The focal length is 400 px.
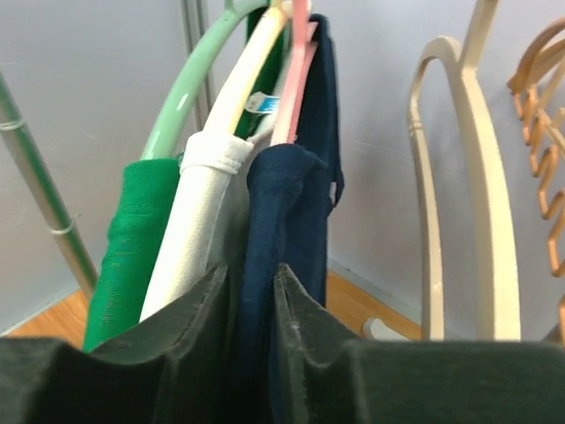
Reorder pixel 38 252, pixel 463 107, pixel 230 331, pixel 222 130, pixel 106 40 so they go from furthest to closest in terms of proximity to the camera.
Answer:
pixel 38 252, pixel 106 40, pixel 463 107, pixel 222 130, pixel 230 331

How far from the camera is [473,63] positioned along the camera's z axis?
20.4 cm

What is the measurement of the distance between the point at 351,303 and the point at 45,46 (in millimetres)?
573

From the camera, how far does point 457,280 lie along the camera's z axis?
22.37 inches

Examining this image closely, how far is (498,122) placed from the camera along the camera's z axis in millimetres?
441

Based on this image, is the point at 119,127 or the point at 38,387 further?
the point at 119,127

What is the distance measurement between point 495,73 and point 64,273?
2.276 feet

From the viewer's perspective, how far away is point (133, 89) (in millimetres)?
631

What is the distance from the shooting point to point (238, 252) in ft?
0.516

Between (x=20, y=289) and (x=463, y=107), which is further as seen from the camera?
(x=20, y=289)

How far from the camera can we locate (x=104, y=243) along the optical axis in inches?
28.08

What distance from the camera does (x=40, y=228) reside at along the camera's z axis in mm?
611

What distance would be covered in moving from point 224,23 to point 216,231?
123 millimetres

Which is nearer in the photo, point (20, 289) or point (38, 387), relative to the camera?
point (38, 387)

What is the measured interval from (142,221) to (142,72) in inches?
22.19

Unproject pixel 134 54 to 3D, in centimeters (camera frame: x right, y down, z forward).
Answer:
(-22.7, -24.2, 60.6)

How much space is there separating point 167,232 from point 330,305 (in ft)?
1.788

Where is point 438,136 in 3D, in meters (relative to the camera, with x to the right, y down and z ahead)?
(0.189, -0.091, 0.492)

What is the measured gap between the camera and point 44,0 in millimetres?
487

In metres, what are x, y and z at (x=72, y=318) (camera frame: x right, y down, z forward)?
(-0.327, 0.166, 0.604)

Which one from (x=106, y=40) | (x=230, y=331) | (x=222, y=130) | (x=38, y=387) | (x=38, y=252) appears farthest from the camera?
(x=38, y=252)

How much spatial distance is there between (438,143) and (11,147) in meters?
0.451

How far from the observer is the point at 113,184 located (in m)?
0.678
